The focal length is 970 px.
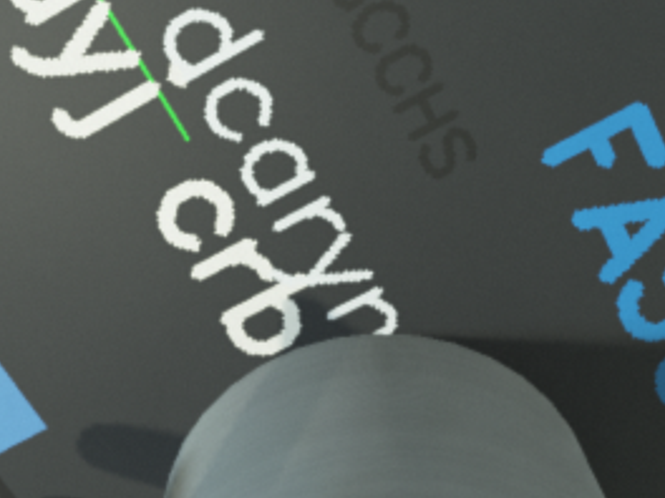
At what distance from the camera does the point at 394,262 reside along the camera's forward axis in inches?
7.32

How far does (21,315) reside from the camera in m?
0.188

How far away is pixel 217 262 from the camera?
7.30 inches

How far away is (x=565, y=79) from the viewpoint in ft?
0.573
